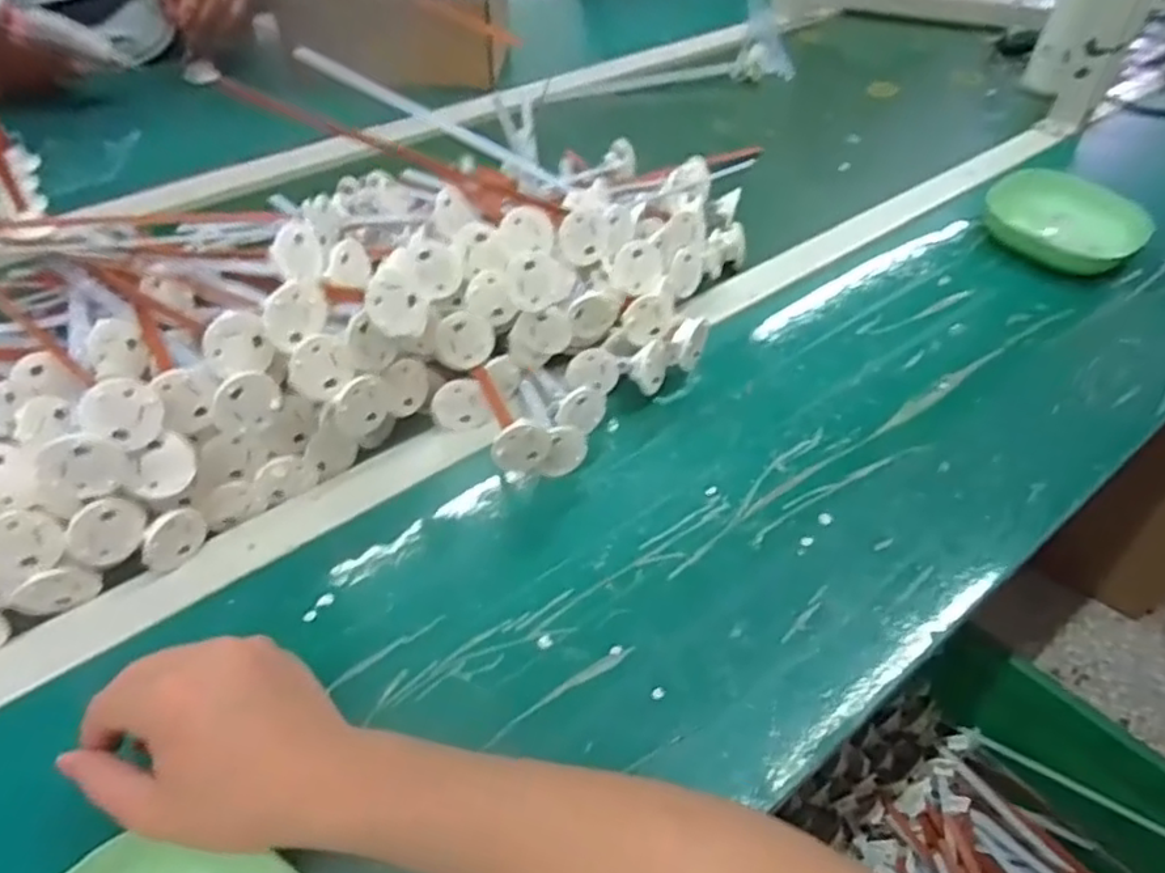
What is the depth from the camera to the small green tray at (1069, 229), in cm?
75.1
